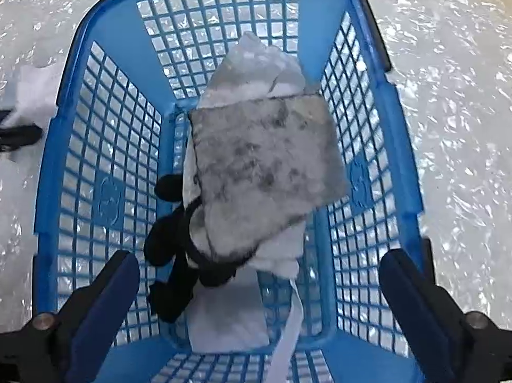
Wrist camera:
Once the photo is flipped left to right, which side of the frame holds the blue basket located at [150, 47], right or left? -> right
A person stands in front of the camera, facing it. Which of their hands, right or left, is nearer to the blue basket located at [150, 47]? -> right
